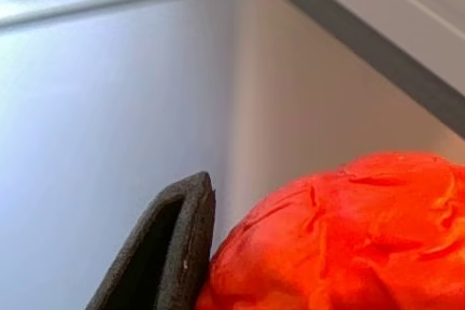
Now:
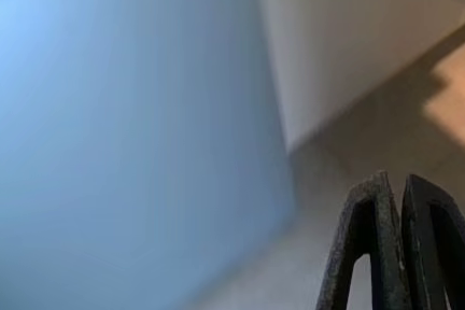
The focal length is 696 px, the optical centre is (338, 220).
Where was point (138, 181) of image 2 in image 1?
[68, 281]
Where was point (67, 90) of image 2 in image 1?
[27, 168]
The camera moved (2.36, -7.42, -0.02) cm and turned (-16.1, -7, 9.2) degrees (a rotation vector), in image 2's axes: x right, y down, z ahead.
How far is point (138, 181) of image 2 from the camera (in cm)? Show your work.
Match in image 1: (68, 281)
Lens distortion: small
Corrected for the turn = (68, 281) rotated by (16.1, 7, -9.2) degrees = (158, 120)
Shift in y = 120 - 181 = -61 px
Pixels from centre = 120 - 220 = -100 px
Depth = (focal length * move down - pixels from centre * move ahead) / shift = (696 * (-7.42) - (-100) * (-0.02)) / (-61) = (-5164.32 - 2) / (-61) = -5166.32 / (-61) = 84.7 cm
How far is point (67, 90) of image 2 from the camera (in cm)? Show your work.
Match in image 1: (27, 168)
Lens distortion: small
Corrected for the turn = (27, 168) rotated by (16.1, 7, -9.2) degrees = (91, 15)
Shift in y = 15 - 90 = -75 px
Pixels from centre = 15 - 220 = -205 px
Depth = (focal length * move down - pixels from centre * move ahead) / shift = (696 * (-7.42) - (-205) * (-0.02)) / (-75) = (-5164.32 - 4.1) / (-75) = -5168.42 / (-75) = 68.9 cm
